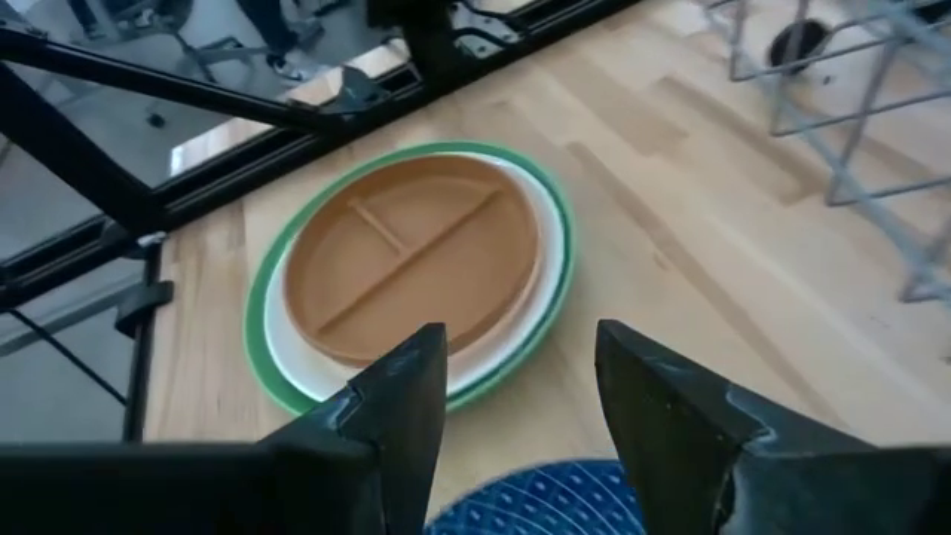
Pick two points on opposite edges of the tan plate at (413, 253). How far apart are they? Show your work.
Actual size ≈ 18.3 cm
Opposite edges: (286, 275), (536, 241)
Size in pixels = √((536 − 286)² + (275 − 241)²) = 252 px
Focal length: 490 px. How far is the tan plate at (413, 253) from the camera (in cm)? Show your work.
Depth = focal length × actual size ÷ size in pixels = 490 × 18.3 ÷ 252 = 35.6 cm
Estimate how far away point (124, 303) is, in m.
0.46
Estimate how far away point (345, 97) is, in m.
0.55
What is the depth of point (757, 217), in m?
0.33
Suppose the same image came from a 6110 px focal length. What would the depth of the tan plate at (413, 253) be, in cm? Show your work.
Depth = focal length × actual size ÷ size in pixels = 6110 × 18.3 ÷ 252 = 443.7 cm
